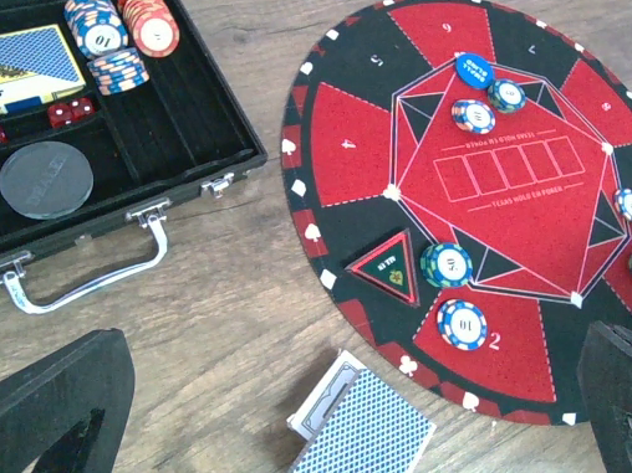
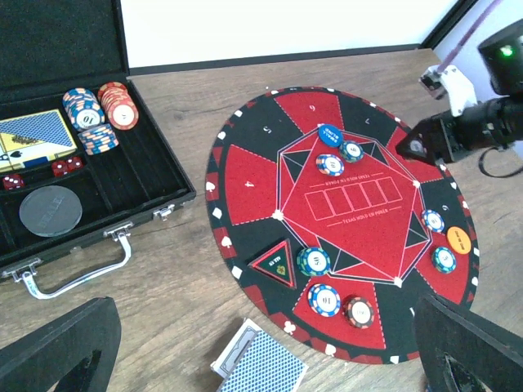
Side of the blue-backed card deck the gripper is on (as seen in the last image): right
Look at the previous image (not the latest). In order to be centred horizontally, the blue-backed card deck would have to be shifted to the right.
